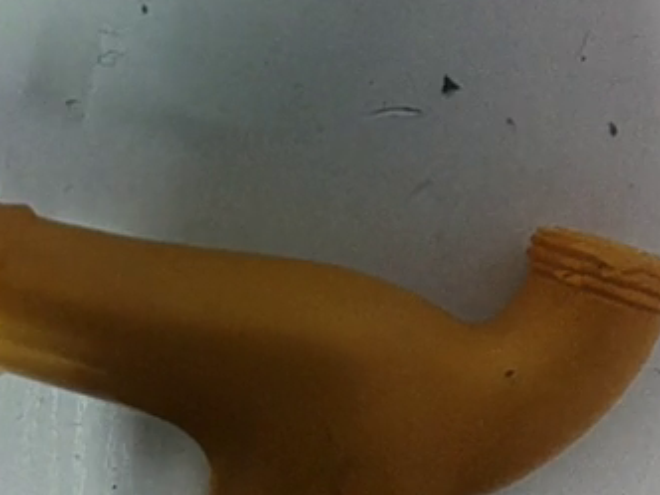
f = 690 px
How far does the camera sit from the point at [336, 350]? roughly 69 millimeters
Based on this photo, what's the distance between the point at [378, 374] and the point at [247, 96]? roughly 45 millimeters
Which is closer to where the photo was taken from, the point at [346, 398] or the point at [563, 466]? the point at [346, 398]
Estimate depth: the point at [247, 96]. roughly 94 millimeters
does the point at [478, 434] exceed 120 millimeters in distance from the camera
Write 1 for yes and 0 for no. 0
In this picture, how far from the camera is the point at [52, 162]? roughly 100 millimeters
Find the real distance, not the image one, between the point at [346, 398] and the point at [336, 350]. roughly 5 millimeters
